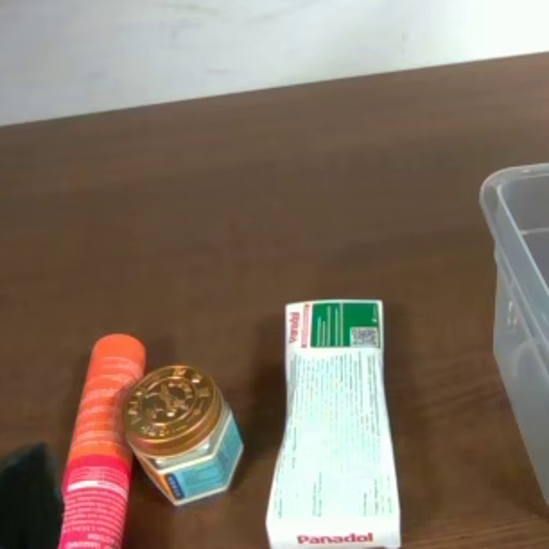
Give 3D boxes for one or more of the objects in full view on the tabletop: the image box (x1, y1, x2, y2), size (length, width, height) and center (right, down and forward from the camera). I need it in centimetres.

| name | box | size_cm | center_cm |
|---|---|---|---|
| small glass jar | [122, 366, 242, 506] | [4.1, 3.6, 5.0] | [-3.7, 7.2, 25.9] |

